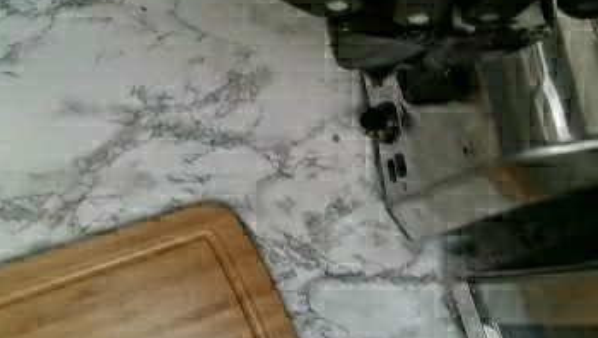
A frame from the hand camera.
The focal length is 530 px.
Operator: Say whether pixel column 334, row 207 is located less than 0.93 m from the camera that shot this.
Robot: Yep
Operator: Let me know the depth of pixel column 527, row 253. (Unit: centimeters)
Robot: 40.8 cm
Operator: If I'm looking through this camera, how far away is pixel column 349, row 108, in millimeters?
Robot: 412 mm
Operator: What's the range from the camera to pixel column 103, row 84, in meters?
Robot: 0.384 m
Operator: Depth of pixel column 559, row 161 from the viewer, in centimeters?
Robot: 23.2 cm
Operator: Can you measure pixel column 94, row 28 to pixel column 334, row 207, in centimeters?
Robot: 22.1 cm
